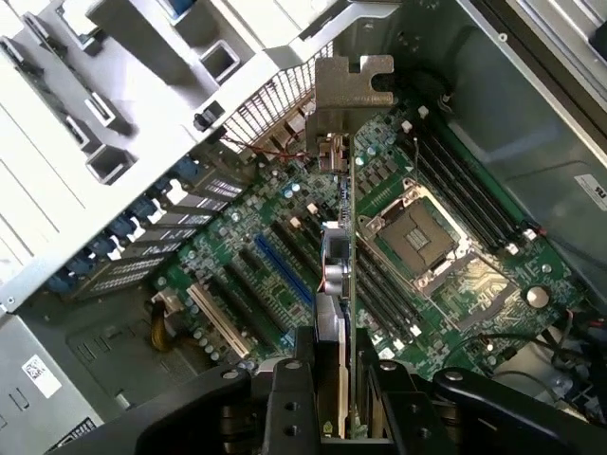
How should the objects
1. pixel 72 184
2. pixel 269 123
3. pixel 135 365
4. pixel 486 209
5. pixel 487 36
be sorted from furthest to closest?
1. pixel 72 184
2. pixel 486 209
3. pixel 269 123
4. pixel 135 365
5. pixel 487 36

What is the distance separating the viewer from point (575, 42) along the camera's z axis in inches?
13.98

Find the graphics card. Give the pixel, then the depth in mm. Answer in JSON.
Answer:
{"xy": [334, 275], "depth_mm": 149}

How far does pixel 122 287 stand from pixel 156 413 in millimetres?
297

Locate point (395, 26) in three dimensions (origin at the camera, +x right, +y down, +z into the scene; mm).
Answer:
(62, -138, 248)

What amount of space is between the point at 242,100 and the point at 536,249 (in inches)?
11.75

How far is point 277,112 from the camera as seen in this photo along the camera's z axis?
0.311 metres

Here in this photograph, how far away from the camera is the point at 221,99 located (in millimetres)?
218

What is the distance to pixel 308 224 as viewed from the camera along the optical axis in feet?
1.178

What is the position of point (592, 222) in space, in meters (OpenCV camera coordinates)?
(0.209, -0.007, 0.266)

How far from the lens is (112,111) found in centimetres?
37.4

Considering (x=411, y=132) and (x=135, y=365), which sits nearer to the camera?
(x=135, y=365)

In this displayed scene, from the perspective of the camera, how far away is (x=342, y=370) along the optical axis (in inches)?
5.05

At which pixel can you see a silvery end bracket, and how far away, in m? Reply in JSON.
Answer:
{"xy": [346, 90], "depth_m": 0.116}

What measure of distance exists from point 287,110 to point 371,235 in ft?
0.453

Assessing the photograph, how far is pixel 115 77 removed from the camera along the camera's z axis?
1.299ft

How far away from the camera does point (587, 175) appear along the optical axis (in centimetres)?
23.4

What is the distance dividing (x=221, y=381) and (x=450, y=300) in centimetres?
30.1

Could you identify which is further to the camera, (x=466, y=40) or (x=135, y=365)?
(x=135, y=365)
